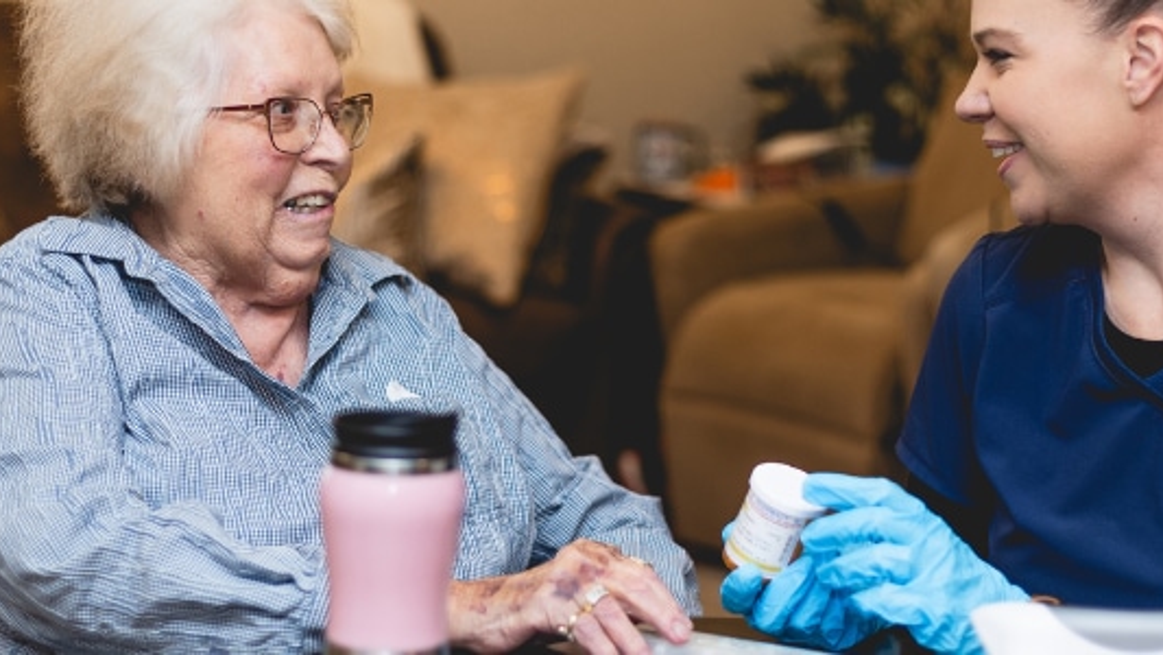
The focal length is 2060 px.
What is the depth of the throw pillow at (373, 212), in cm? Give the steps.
Edge pixels: (416, 134), (418, 274)
True span ≈ 25.0 cm
Span in the image = √((418 - 416)² + (274 - 134)²) = 140 px
Depth = focal length · true span / span in the image = 2060 · 25.0 / 140 = 367.9 cm
